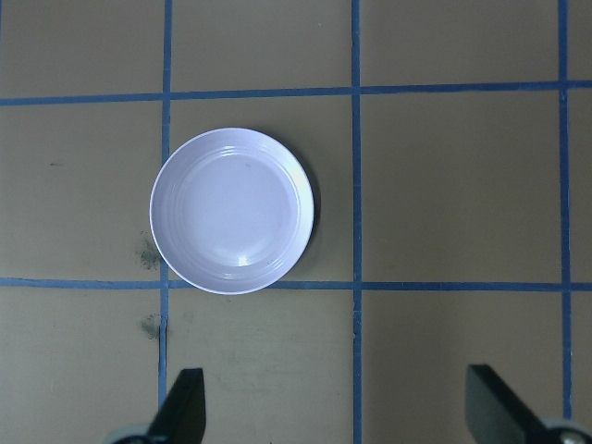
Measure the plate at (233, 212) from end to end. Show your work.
Physical span ≈ 19.5 cm
Edge pixels: (231, 128), (231, 293)
Span in pixels = 293 - 128 = 165 px
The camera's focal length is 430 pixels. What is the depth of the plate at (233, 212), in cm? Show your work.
Distance = focal length × physical span / span in pixels = 430 × 19.5 / 165 = 50.8 cm
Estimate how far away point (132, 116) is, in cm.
54.4
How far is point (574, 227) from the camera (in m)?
0.490
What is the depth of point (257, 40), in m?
0.534
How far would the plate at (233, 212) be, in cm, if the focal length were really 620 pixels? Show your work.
Distance = focal length × physical span / span in pixels = 620 × 19.5 / 165 = 73.3 cm
